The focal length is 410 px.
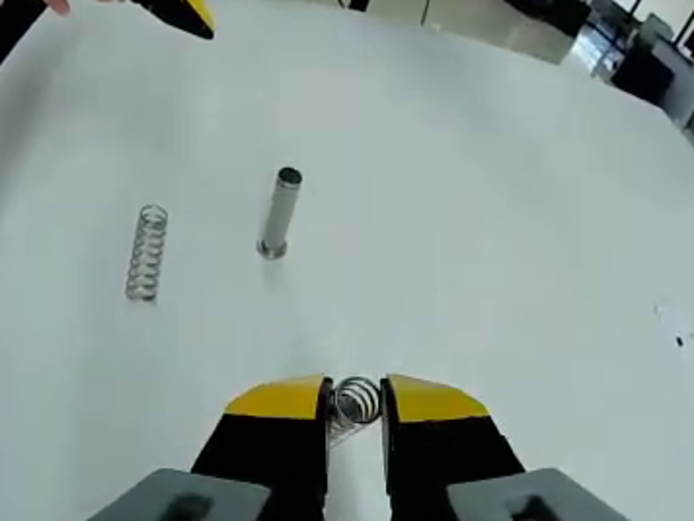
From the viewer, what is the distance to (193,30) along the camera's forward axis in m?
0.20

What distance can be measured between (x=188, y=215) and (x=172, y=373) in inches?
3.93

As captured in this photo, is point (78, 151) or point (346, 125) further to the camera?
point (346, 125)

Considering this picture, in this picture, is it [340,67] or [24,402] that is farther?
[340,67]

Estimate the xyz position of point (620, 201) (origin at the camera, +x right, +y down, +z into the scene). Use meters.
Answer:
(0.363, -0.067, 0.456)

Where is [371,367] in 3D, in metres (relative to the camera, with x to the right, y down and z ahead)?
(0.013, 0.057, 0.214)

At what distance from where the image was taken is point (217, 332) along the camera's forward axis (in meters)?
0.20

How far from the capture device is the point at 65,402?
0.483 feet

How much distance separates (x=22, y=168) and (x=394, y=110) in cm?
33.4

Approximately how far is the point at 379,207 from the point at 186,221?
0.13 m

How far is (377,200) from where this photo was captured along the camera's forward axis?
0.975 ft

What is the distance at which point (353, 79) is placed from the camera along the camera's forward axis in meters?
0.40

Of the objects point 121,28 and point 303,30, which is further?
point 303,30

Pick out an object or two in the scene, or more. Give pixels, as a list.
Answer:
- silver coil spring (355, 397)

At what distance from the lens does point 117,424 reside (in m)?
0.15

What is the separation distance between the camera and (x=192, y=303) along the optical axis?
0.20 meters

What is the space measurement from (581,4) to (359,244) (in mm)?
5083

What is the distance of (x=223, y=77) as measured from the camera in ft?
1.09
